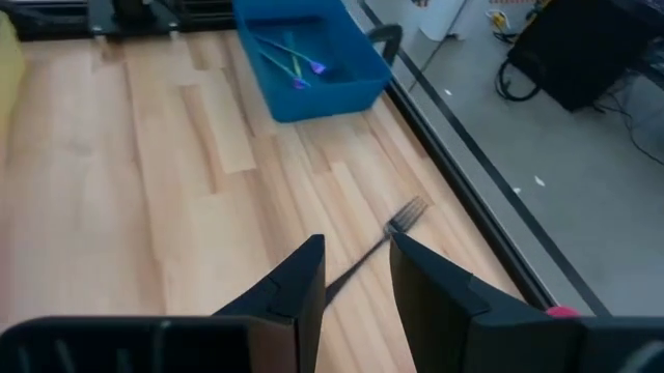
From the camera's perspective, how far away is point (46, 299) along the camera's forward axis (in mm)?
312

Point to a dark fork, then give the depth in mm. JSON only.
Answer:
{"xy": [380, 242], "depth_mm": 410}

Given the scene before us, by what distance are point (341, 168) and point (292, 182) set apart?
2.92 inches

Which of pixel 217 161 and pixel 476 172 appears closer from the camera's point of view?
pixel 217 161

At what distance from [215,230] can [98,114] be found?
23.7 cm

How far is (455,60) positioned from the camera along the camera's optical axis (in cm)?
221.7

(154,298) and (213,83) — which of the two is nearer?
(154,298)

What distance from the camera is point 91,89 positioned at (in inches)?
18.22

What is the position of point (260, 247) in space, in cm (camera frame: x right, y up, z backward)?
(-7.7, -6.6, -38.1)

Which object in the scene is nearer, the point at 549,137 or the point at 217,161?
the point at 217,161

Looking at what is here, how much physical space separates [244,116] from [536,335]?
1.585ft

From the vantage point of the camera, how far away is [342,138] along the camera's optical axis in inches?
19.55

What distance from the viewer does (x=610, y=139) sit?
2.02 metres

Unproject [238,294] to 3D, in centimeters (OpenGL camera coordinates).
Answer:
(-9.4, -11.0, -34.7)

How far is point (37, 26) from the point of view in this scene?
0.48m

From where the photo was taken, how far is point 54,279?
323 mm

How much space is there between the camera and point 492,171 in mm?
1697

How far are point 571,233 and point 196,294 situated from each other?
1.76m
